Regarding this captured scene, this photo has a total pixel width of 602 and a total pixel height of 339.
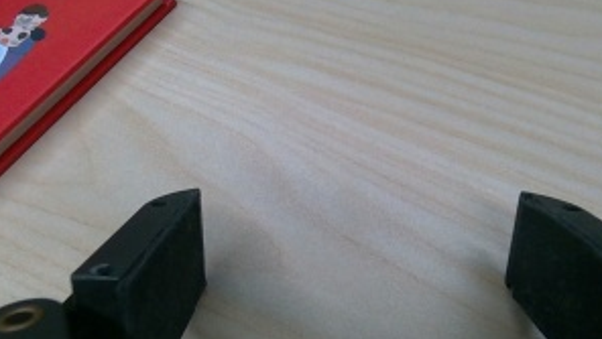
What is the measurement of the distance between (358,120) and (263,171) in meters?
0.032

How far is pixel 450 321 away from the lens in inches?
3.83

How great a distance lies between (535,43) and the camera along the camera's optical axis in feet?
0.471

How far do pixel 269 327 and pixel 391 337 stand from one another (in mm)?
27

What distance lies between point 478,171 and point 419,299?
0.040 m

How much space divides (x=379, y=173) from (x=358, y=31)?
2.19 inches

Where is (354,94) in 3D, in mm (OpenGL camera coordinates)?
(16, 23, -134)

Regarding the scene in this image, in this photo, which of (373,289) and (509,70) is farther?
(509,70)

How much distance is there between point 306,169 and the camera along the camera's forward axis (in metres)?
0.120

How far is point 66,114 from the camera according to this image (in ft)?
0.432

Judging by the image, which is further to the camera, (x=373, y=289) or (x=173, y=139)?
(x=173, y=139)

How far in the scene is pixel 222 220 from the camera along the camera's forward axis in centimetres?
11.2

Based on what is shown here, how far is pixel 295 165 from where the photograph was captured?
0.396ft

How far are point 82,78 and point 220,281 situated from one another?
0.077 meters

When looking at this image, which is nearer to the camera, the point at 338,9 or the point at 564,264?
the point at 564,264

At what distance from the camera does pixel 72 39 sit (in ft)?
0.434

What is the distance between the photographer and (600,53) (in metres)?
0.141

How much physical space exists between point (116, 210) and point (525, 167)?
0.109m

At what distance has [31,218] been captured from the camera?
11.4 centimetres

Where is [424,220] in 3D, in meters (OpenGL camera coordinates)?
(0.031, -0.013, -0.111)

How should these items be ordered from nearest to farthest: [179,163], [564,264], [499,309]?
1. [564,264]
2. [499,309]
3. [179,163]

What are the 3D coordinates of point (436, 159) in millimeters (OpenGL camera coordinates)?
(37, 3, -121)

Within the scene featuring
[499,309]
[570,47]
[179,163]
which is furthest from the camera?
[570,47]
